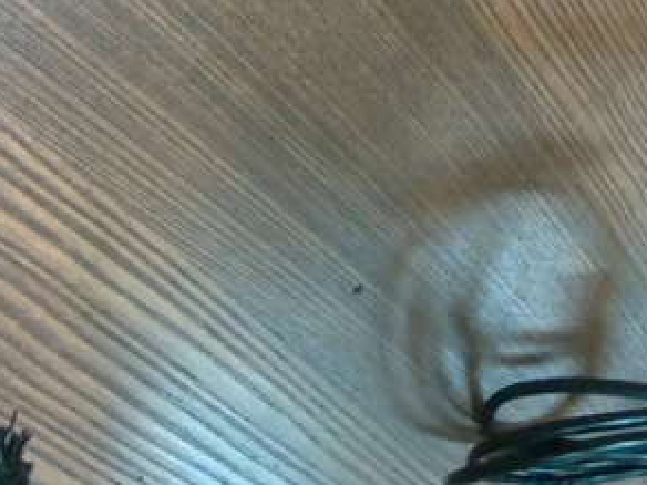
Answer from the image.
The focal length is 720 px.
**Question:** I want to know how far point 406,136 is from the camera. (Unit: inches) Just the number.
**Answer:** 9.1

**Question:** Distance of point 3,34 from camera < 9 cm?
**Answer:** No.

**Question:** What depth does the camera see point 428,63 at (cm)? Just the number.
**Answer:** 21.9

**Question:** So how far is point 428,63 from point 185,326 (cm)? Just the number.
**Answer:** 11.9

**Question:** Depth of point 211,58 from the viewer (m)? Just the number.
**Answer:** 0.204

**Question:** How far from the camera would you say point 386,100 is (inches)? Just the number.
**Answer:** 8.7

